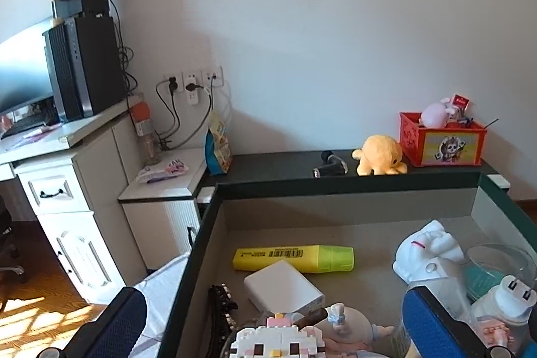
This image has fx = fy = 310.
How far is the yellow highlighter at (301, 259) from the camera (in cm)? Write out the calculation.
Actual span ≈ 10.2 cm
Endpoints: (233, 259), (353, 259)
Span in pixels = 353 - 233 = 120 px
Distance = focal length · actual span / span in pixels = 310 · 10.2 / 120 = 26.4 cm
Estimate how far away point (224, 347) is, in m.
0.18
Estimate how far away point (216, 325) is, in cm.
20.4
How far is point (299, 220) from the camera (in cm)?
30.6
